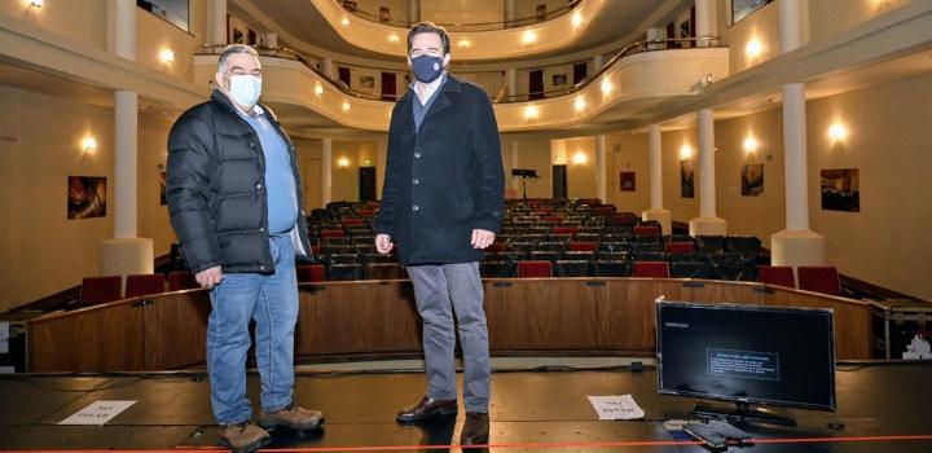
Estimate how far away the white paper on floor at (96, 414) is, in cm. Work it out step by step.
Edges: (56, 423), (136, 400)
Physical size ≈ 41.3 cm
Size in pixels = √((136 - 56)² + (423 - 400)²) = 83 px
Focal length ≈ 590 px
Depth = focal length · physical size / size in pixels = 590 · 41.3 / 83 = 293.6 cm
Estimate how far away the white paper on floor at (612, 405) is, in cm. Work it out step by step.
Edges: (587, 397), (644, 415)
Physical size ≈ 30.0 cm
Size in pixels = √((644 - 587)² + (415 - 397)²) = 60 px
Depth = focal length · physical size / size in pixels = 590 · 30.0 / 60 = 295.0 cm
